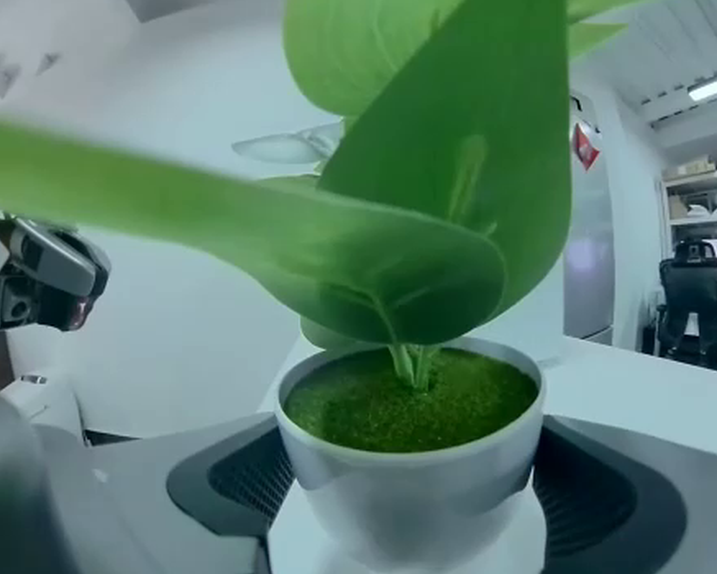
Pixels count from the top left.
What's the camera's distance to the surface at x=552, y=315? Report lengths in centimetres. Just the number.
29.6
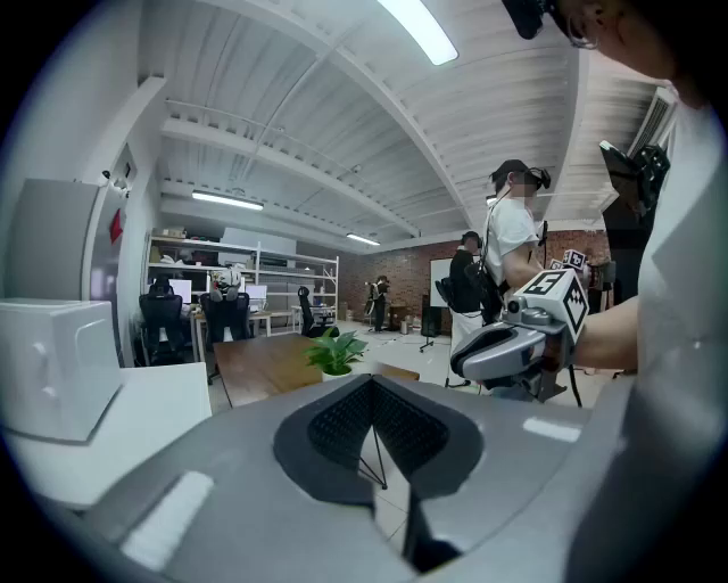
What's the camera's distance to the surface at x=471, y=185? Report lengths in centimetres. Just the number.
241.2
